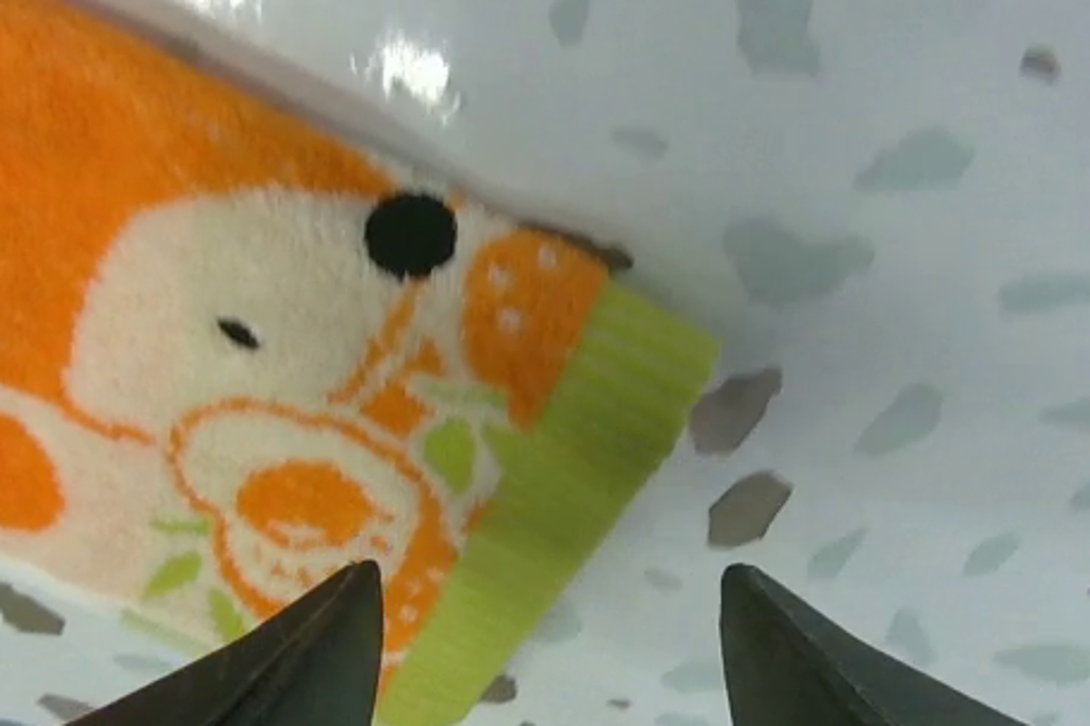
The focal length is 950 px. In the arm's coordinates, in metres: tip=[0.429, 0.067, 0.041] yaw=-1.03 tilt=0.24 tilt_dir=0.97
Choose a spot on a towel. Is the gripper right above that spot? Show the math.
Towel: at (137, 339)
Where the gripper would land: (567, 475)
Gap right in the image ≈ -0.075 m
Gap up in the image ≈ 0.024 m
Image right, in the arm's axes = (cos(yaw), sin(yaw)) = (cos(-1.03), sin(-1.03)) = (0.515, -0.857)
Image up, in the arm's axes = (-sin(yaw), cos(yaw)) = (0.857, 0.515)
Move = gap right × image right + gap up × image up = -0.075 × (0.515, -0.857) + 0.024 × (0.857, 0.515) = (-0.018, 0.077) m
Target = tip + move = (0.429, 0.067) + (-0.018, 0.077) = (0.411, 0.144) m
Distance to move = √((-0.018)² + 0.077²) = 0.079 m
Lined up (within 0.02 m)? 0.079 ≥ 0.02, so no
